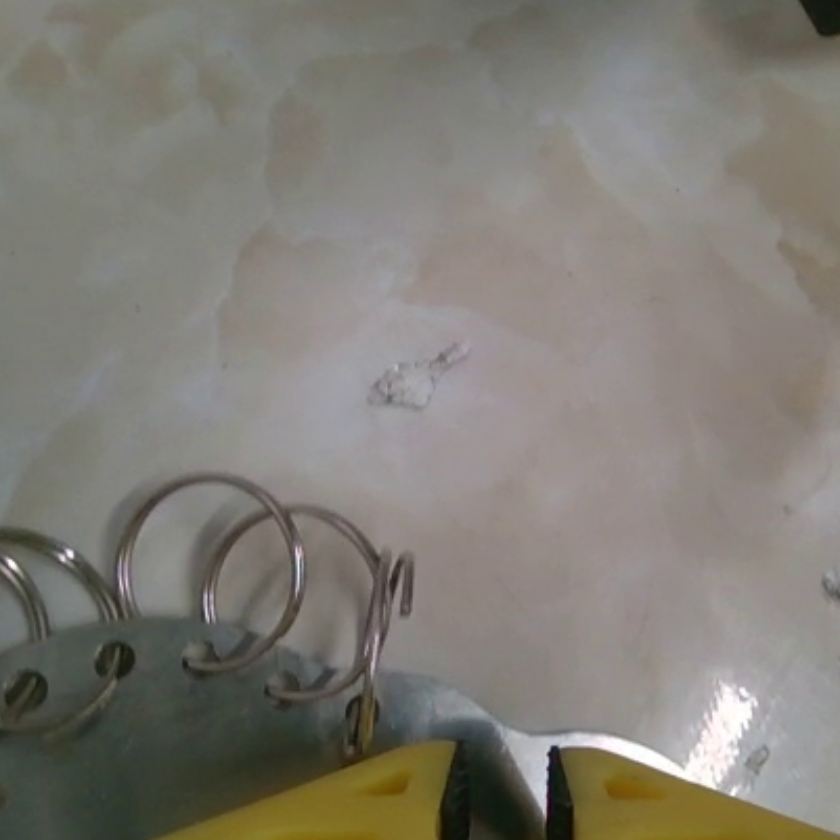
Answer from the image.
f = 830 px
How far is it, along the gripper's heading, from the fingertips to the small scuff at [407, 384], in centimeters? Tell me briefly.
The axial distance from the jaws to the small scuff at [407, 384] is 4 cm.
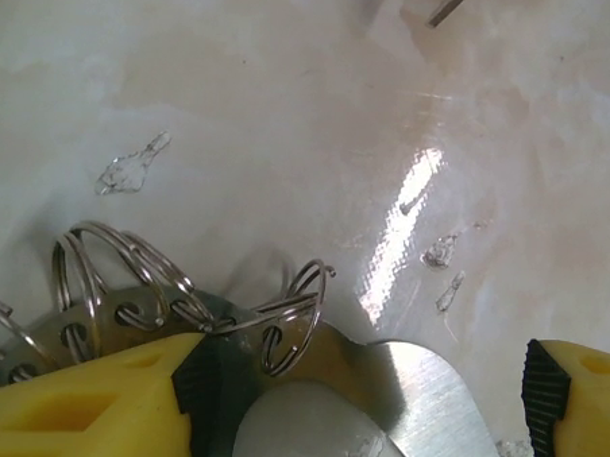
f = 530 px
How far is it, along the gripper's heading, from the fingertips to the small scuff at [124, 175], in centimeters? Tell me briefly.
The axial distance from the jaws to the small scuff at [124, 175] is 2 cm.
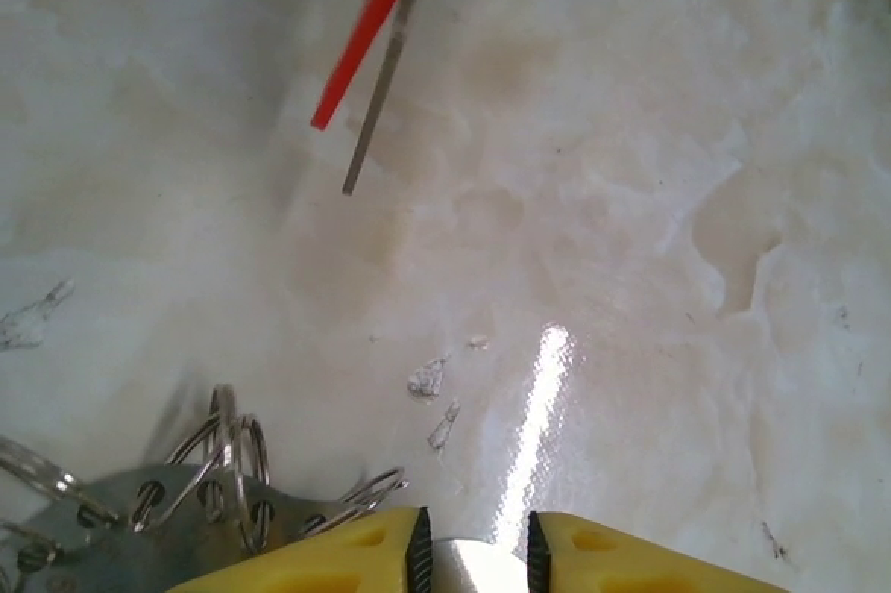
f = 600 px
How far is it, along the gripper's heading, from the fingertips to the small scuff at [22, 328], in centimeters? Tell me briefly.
The axial distance from the jaws to the small scuff at [22, 328] is 2 cm.
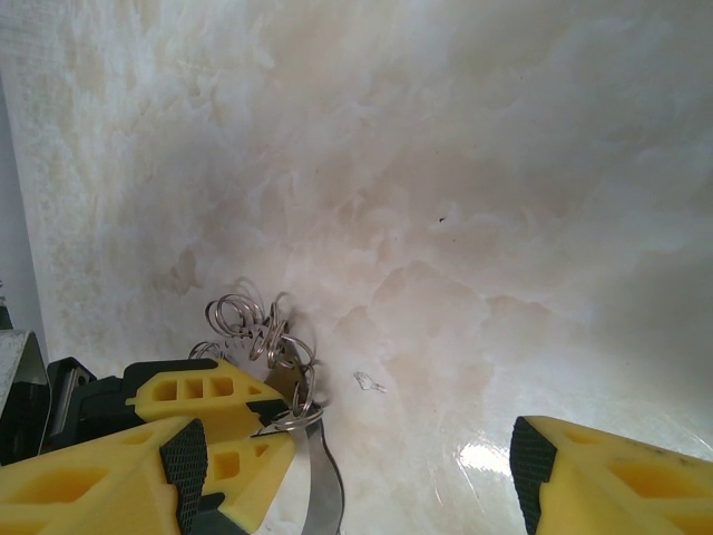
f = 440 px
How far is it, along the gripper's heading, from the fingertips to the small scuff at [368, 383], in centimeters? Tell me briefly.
The axial distance from the jaws to the small scuff at [368, 383] is 7 cm.
